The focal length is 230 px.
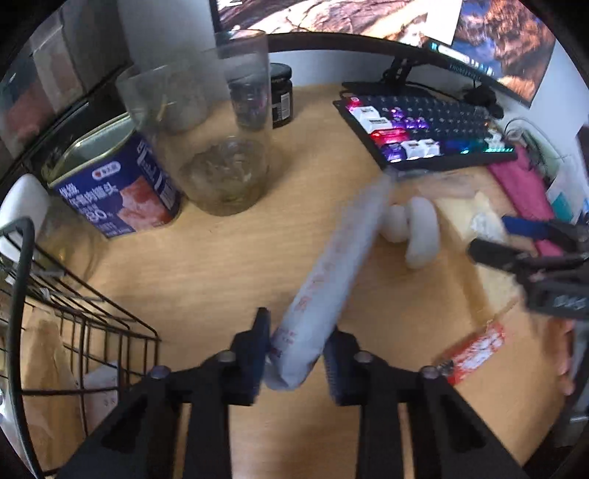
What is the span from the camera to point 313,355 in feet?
0.299

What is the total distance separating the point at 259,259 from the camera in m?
0.153

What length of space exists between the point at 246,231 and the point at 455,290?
0.547 feet

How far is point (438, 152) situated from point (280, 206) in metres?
0.170

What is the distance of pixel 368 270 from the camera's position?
0.486ft

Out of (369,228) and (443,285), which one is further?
(443,285)

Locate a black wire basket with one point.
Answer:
(74, 324)

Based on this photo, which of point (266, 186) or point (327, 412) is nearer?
point (327, 412)

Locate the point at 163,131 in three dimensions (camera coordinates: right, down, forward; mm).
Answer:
(-63, -59, 87)

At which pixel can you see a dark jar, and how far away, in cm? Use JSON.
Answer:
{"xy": [280, 96], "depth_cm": 18.8}

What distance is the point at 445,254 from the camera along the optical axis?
15.2cm

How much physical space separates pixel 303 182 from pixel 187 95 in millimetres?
124

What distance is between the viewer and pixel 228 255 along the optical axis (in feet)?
0.508

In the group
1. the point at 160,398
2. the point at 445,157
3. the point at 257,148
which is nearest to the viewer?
the point at 160,398

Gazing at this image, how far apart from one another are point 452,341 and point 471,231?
0.279ft

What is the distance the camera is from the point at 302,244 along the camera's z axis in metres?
0.158

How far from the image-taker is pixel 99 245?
0.160 m

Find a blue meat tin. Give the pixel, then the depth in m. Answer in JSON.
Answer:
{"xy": [117, 184], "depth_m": 0.112}

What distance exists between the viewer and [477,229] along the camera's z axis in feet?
0.448

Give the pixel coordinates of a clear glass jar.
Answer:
[217,147]

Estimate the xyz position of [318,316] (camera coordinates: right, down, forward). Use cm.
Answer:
(1.2, 2.9, 9.7)
